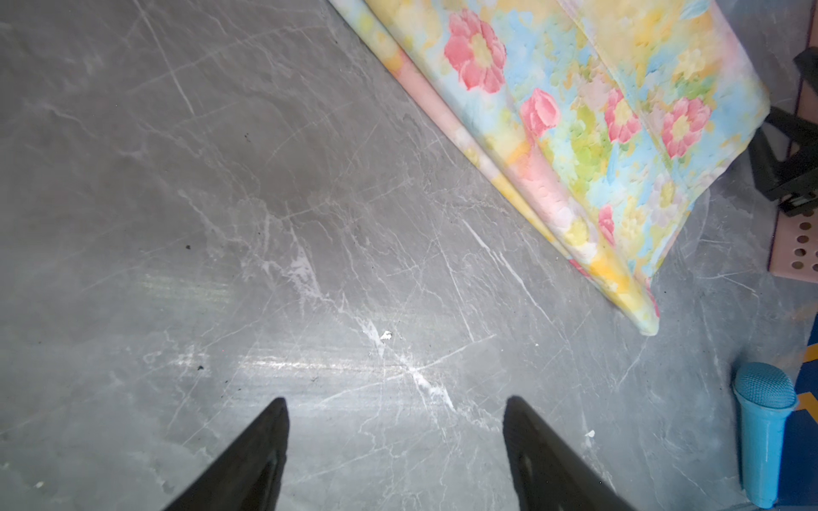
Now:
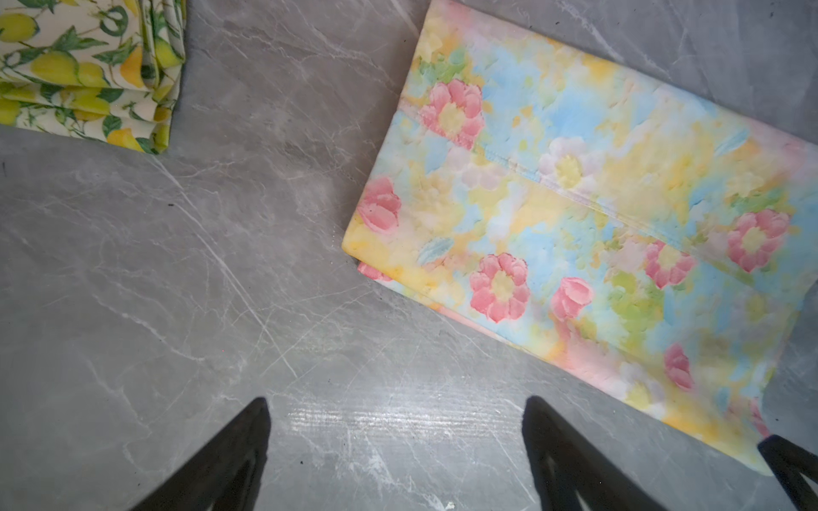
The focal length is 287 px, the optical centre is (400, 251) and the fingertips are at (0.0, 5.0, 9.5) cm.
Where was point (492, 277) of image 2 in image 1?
[473, 34]
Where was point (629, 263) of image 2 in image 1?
[593, 101]
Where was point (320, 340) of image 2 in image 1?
[238, 69]
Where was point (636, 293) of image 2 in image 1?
[592, 135]
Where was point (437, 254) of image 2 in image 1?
out of view
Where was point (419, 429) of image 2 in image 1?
[362, 234]
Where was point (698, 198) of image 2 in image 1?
[654, 66]
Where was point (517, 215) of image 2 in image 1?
out of view
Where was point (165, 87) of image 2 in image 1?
out of view
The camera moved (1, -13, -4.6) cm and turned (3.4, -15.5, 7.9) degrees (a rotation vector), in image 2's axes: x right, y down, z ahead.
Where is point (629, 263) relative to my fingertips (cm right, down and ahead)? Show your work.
In image 1: (593, 101)
Lens distortion: small
Without the rotation = (593, 101) rotated by (-3.4, 15.5, -7.9) degrees = (694, 52)
Parallax in y = 52 - 263 = -211 px
Pixels from centre = 52 - 251 = -199 px
Depth = (focal length * move down - pixels from centre * move ahead) / parallax = (287 * (-13) - (-199) * (-4.6)) / (-211) = (-3731 - 915.4) / (-211) = -4646.4 / (-211) = 22.0 cm
Right of the camera = (x - centre x) * depth / focal length = (629 - 400) * 22.0 / 287 = 17.6 cm
Down from the camera = (y - centre y) * depth / focal length = (263 - 251) * 22.0 / 287 = 0.9 cm
Offset = (right, down, depth) - fingertips = (17.6, 0.9, 22.0) - (0.0, 5.0, 9.5) = (17.6, -4.1, 12.5) cm
Between the fingers? no
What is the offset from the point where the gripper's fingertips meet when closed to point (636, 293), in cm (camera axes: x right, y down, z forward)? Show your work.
In image 1: (592, 135)
Lens distortion: small
Without the rotation = (592, 135) rotated by (-3.4, 15.5, -7.9) degrees = (701, 91)
Parallax in y = 91 - 293 = -202 px
Pixels from centre = 91 - 251 = -160 px
Depth = (focal length * move down - pixels from centre * move ahead) / parallax = (287 * (-13) - (-160) * (-4.6)) / (-202) = (-3731 - 736) / (-202) = -4467 / (-202) = 22.1 cm
Right of the camera ≈ 18.3 cm
Down from the camera ≈ 3.1 cm
Offset = (right, down, depth) - fingertips = (18.3, 3.1, 22.1) - (0.0, 5.0, 9.5) = (18.3, -1.9, 12.6) cm
Between the fingers? no
